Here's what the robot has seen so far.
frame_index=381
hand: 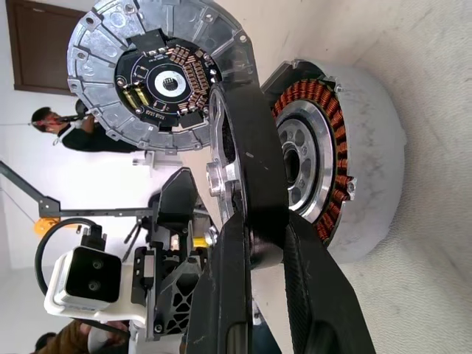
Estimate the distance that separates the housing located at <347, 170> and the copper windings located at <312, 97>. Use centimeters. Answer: 4.4
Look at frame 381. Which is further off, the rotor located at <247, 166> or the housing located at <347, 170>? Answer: housing
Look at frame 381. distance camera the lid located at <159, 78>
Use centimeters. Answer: 14.5
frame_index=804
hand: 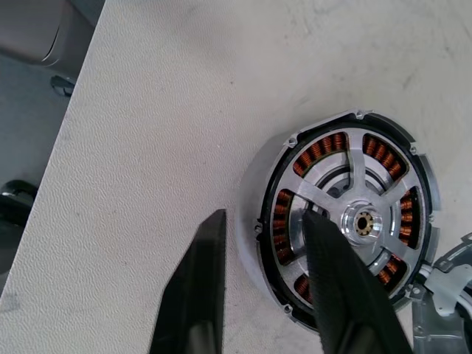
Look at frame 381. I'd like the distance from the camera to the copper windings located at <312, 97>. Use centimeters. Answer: 13.0
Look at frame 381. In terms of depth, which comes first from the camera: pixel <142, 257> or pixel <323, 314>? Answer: pixel <323, 314>
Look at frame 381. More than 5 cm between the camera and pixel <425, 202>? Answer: yes
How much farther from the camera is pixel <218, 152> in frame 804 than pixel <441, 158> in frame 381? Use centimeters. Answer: 3.9
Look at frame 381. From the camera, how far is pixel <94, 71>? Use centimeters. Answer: 13.3
